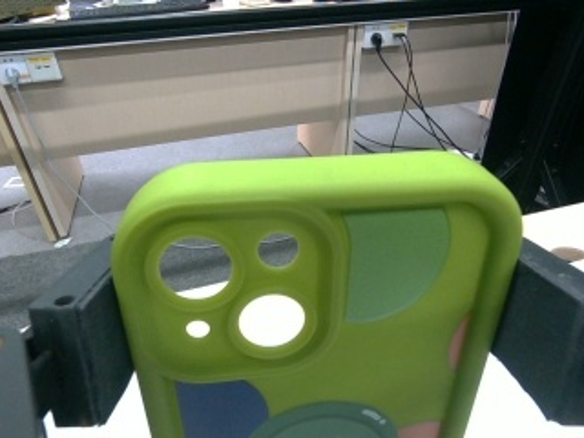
[request] Need the closer of pixel 552,176 and pixel 336,296 to the camera.
[reply] Pixel 336,296
[request] Along the camera's depth axis, how much farther is pixel 8,285 than pixel 493,188?
[reply] Approx. 49.6 inches
[request] Which is nearer in depth, pixel 70,168 or pixel 227,415?
[reply] Pixel 227,415
[request] Let me check the distance from pixel 227,415 to pixel 70,168.
[reply] Approx. 77.2 inches
[request] Work out how far pixel 8,285 is from pixel 336,296.
[reply] Approx. 63.7 inches
[request] Looking at this photo, what's the depth of pixel 333,300?
[reply] Approx. 2.8 inches
